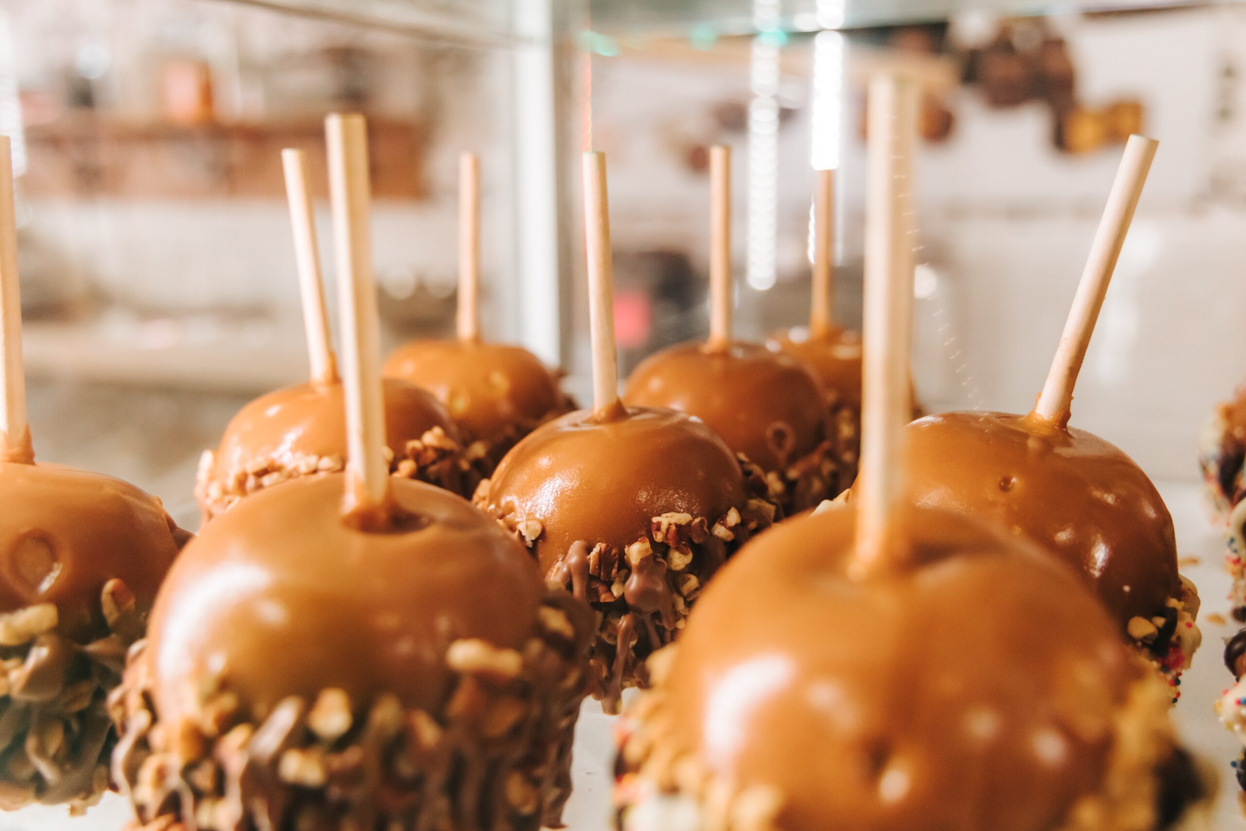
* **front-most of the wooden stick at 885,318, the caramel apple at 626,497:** wooden stick
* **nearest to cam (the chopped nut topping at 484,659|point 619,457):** chopped nut topping at 484,659
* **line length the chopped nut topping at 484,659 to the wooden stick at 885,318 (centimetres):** 11
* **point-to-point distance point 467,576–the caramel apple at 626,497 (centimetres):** 10
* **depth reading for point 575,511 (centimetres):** 43
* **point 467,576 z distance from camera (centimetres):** 35
